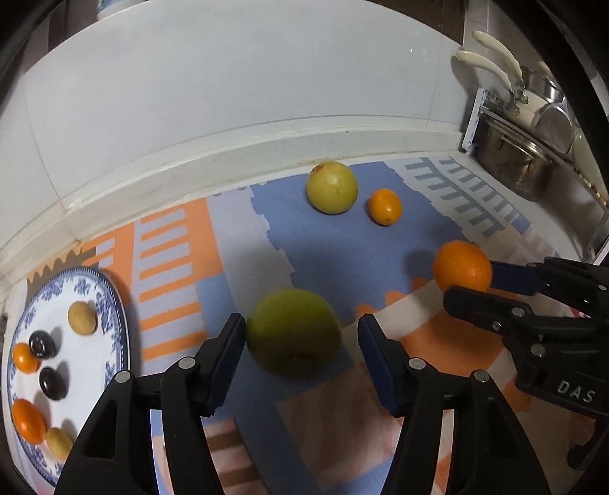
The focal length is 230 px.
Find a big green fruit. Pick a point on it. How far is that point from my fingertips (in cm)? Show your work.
Where the fingertips would meet: pixel (301, 319), depth ≈ 13.1 cm
Big green fruit: pixel (292, 330), depth ≈ 10.5 cm
Forward = object depth − fingertip depth = 10.5 − 13.1 = -2.6 cm
Right of the fingertips ≈ -0.4 cm
Down from the fingertips ≈ -0.1 cm
Total distance = √(forward² + right² + down²) = √((-2.6)² + (-0.4)² + (-0.1)²) = 2.6 cm
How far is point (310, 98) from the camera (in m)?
0.240
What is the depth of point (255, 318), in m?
0.113
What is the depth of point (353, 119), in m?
0.284
